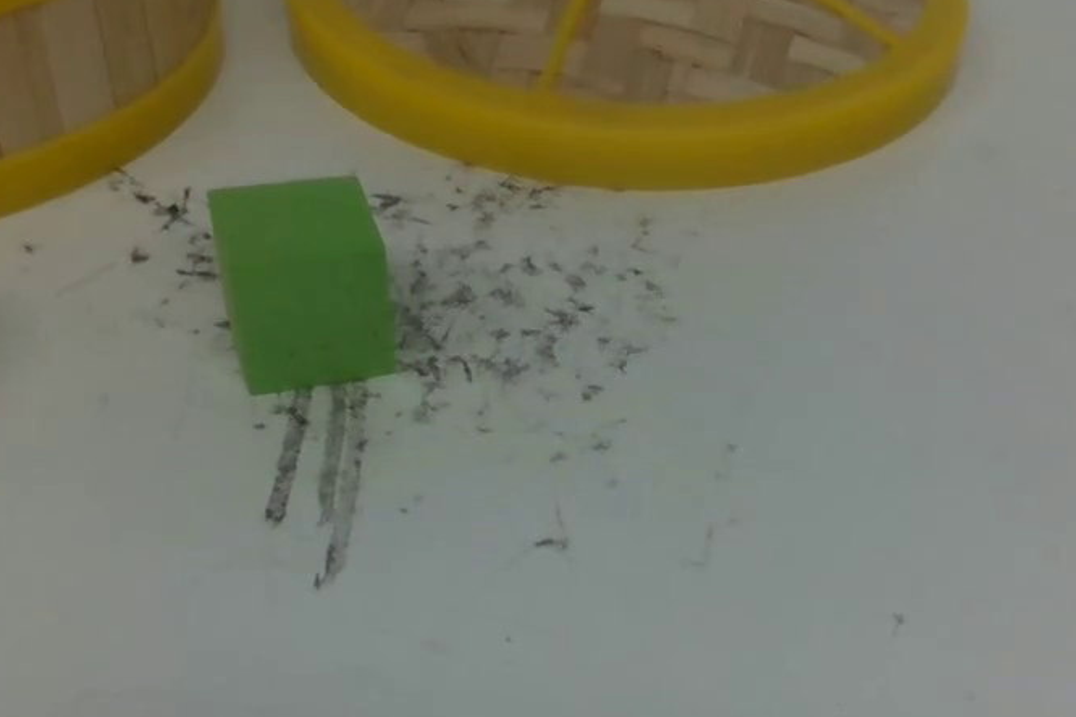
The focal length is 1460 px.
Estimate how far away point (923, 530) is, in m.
0.32
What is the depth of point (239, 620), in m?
0.29
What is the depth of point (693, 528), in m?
0.32
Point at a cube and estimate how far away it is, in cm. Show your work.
Location: (298, 238)
Edge pixels: (290, 182), (319, 385)
Size in the image = √((319 - 290)² + (385 - 182)²) = 205 px
Actual size ≈ 4.7 cm
Depth = focal length × actual size / size in the image = 1460 × 4.7 / 205 = 33.5 cm
